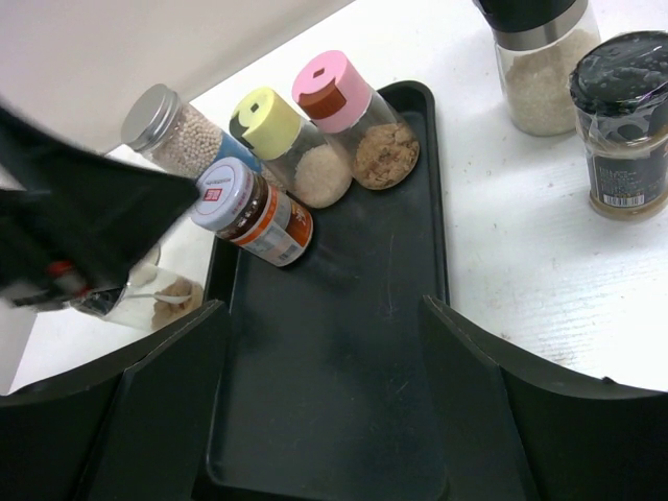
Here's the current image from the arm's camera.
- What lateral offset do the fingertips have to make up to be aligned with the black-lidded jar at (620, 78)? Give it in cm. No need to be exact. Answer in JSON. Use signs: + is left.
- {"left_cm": -12}
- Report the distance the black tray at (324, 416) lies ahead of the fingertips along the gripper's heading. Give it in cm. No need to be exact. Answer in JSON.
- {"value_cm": 2}
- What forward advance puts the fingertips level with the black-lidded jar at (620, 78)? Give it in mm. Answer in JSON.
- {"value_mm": 80}
